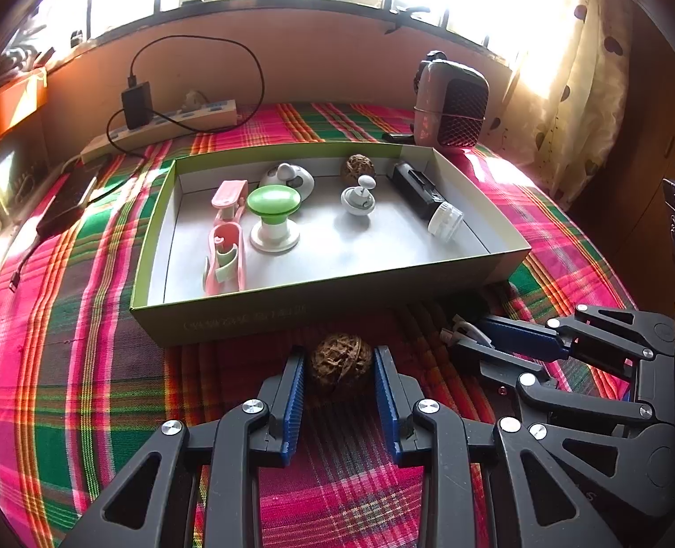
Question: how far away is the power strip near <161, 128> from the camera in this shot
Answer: Maybe 28.1 cm.

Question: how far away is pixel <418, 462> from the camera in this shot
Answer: Maybe 6.3 cm.

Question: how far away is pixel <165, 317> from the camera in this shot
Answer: Maybe 10.0 cm.

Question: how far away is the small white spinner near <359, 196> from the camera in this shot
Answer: Maybe 19.1 cm.

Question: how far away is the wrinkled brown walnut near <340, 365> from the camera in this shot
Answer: Maybe 10.5 cm.

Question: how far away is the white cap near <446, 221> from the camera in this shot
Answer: Maybe 18.3 cm.

